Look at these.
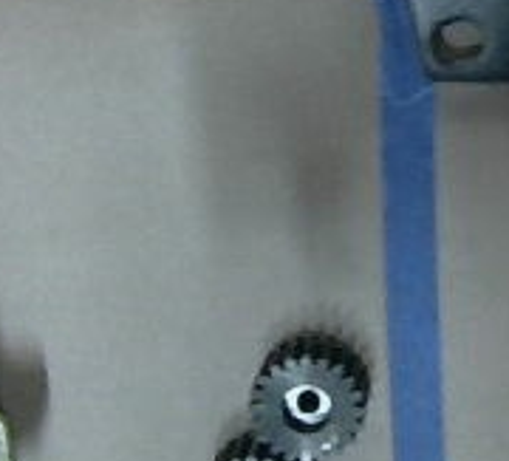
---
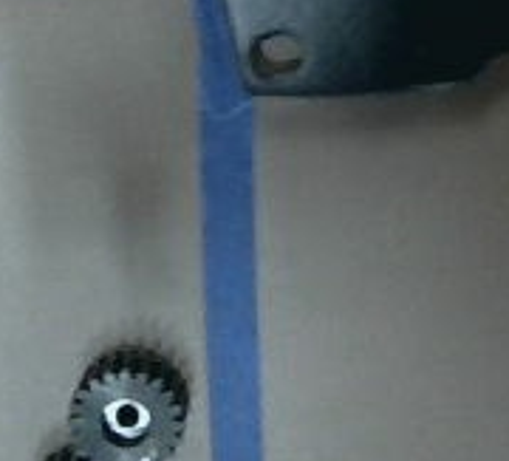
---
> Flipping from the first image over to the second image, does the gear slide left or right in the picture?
Left.
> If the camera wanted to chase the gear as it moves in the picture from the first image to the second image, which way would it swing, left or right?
Left.
